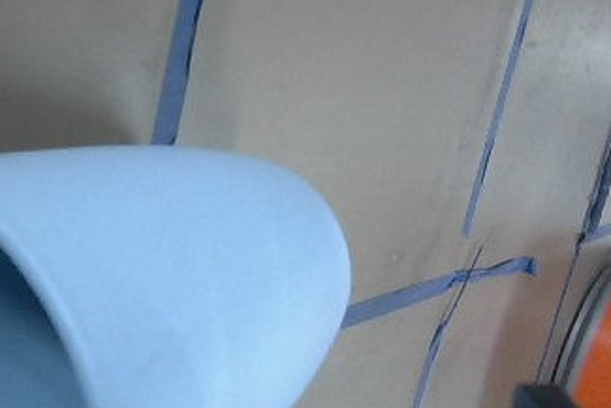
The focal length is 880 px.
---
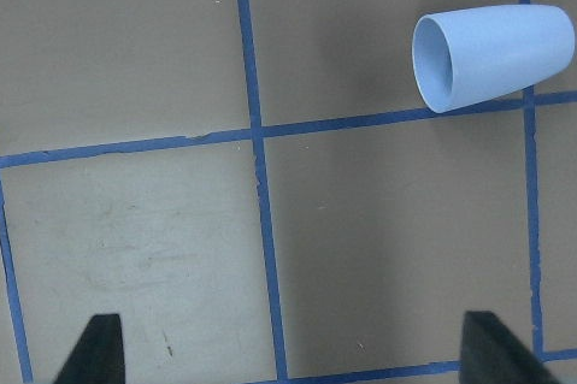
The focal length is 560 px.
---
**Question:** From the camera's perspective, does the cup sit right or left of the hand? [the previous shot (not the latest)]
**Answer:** left

